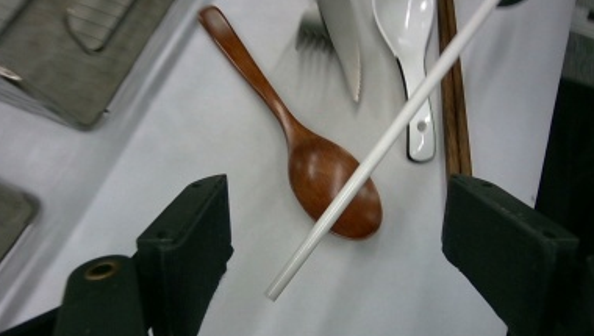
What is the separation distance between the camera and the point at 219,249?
0.092m

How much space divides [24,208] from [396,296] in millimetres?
203

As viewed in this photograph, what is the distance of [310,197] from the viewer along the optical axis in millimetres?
181

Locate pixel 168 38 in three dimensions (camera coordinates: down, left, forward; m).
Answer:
(-0.087, 0.086, 0.231)

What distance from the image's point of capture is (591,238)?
222 millimetres

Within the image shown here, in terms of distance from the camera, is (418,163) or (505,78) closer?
(418,163)

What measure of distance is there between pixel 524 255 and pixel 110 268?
0.084 m

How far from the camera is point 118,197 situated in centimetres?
19.7

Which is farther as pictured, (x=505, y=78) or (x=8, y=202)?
(x=505, y=78)

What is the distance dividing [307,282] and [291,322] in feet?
0.072

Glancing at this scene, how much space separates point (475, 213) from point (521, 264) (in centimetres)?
1.7

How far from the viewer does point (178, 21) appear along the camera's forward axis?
0.236 metres

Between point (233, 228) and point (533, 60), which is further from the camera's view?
point (533, 60)

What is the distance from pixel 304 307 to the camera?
0.179 meters

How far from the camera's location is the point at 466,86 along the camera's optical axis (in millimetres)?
222

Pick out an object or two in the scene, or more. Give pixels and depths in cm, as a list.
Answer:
- wooden spoon (310, 152): 18.9 cm

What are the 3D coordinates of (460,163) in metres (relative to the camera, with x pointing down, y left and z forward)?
(-0.003, -0.098, 0.199)

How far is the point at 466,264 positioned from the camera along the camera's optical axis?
3.50 inches
